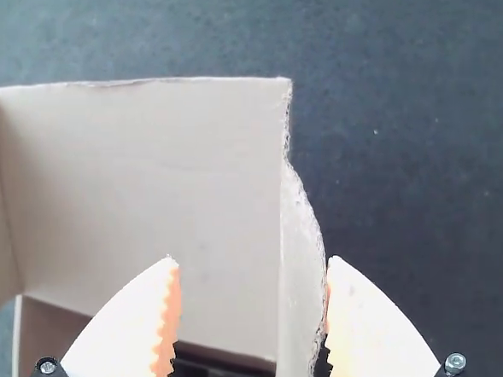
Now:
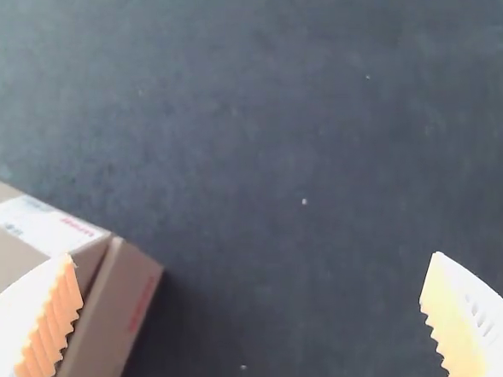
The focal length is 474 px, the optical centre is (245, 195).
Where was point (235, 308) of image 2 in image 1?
out of view
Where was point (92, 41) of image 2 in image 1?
[305, 31]
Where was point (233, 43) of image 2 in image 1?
[489, 91]
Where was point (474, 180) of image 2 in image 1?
out of view
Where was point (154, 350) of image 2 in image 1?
out of view
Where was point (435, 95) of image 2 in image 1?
out of view
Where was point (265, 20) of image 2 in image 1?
out of view
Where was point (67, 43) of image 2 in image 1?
[266, 24]
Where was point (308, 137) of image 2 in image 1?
out of view
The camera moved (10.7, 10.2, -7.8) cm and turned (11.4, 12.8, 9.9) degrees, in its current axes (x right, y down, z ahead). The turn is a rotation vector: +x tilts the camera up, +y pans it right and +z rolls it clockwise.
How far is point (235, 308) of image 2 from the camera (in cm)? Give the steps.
Match in image 1: out of view, so can't triangulate
Estimated depth ~ 32.3 cm
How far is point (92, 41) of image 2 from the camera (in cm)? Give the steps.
Match in image 1: (305, 31)
Lens distortion: too large to triangulate
Estimated depth ~ 43.6 cm
